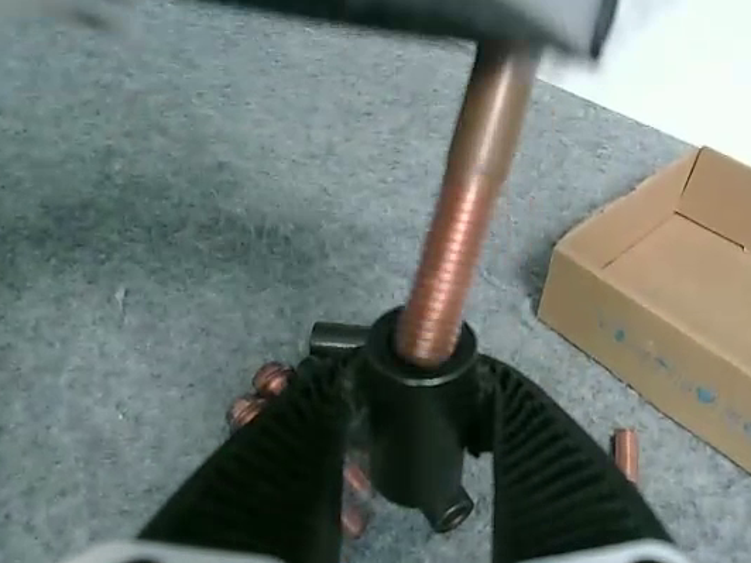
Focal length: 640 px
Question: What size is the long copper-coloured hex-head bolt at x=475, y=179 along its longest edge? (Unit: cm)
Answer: The longest side of the long copper-coloured hex-head bolt at x=475, y=179 is approximately 5.4 cm.

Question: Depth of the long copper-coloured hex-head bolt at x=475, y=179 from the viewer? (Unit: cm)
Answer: The long copper-coloured hex-head bolt at x=475, y=179 is at a depth of 10.0 cm.

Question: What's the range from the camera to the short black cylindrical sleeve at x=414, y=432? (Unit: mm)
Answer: In camera coordinates, the short black cylindrical sleeve at x=414, y=432 has a depth of 111 mm.

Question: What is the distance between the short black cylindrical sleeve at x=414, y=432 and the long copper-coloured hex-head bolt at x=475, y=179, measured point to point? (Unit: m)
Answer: distance from the short black cylindrical sleeve at x=414, y=432 to the long copper-coloured hex-head bolt at x=475, y=179 is roughly 0.046 m

